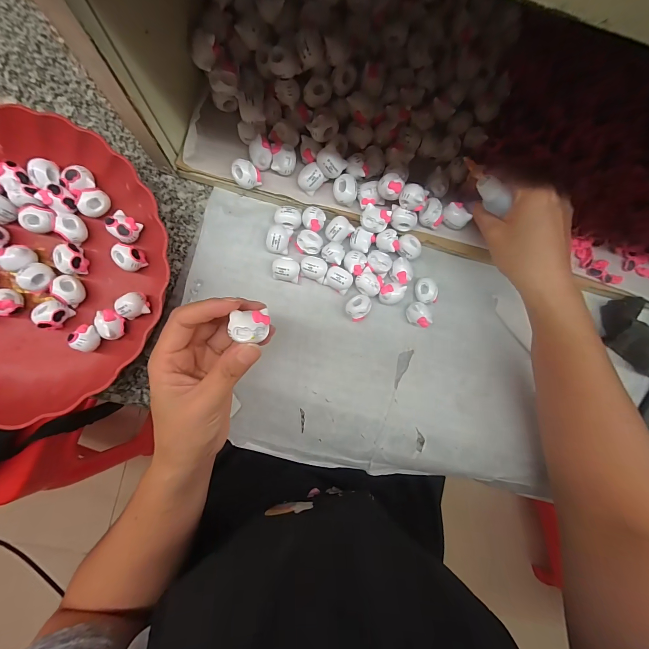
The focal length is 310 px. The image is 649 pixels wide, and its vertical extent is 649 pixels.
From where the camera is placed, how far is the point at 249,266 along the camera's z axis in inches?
11.73

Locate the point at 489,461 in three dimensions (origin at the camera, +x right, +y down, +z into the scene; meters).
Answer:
(0.166, 0.138, 0.314)

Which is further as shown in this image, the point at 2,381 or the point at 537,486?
the point at 537,486

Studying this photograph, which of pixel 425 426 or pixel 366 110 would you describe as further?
pixel 425 426

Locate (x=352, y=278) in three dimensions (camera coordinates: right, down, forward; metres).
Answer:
(0.027, -0.044, 0.296)

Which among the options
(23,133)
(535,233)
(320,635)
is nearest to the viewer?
(320,635)

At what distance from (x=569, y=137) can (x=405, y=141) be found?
0.161m

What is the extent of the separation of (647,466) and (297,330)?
28.7cm

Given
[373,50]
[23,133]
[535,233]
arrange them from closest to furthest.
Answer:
[535,233] < [23,133] < [373,50]

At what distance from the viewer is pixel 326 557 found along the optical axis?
22.1 cm

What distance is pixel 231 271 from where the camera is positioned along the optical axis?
29.5 cm

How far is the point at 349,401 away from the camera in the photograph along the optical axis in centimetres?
29.8

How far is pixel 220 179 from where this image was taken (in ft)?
0.943

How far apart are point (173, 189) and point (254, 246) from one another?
0.310ft

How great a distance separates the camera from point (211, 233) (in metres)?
0.290

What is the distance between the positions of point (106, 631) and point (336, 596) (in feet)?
0.547

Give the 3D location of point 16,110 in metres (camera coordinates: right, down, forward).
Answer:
(-0.241, -0.167, 0.245)

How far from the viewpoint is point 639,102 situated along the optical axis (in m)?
0.311

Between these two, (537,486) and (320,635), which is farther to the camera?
(537,486)

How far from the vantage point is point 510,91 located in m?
0.312

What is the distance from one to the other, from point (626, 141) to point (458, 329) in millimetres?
248

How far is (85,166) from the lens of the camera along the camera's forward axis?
0.904 ft

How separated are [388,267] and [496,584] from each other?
39.03 inches
